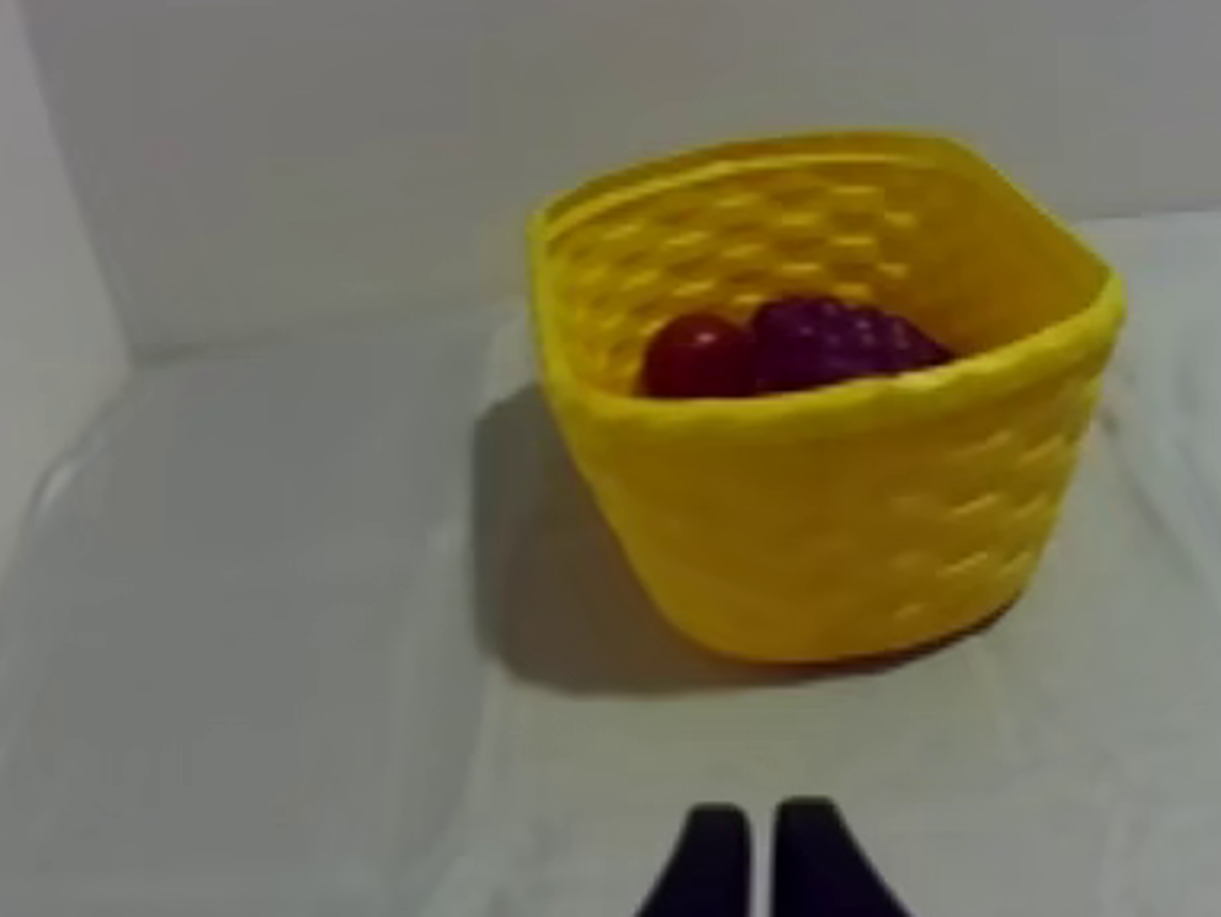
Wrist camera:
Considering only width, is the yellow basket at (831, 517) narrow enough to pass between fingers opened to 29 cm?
yep

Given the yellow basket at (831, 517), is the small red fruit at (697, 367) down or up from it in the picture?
up

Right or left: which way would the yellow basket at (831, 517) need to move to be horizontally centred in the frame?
left

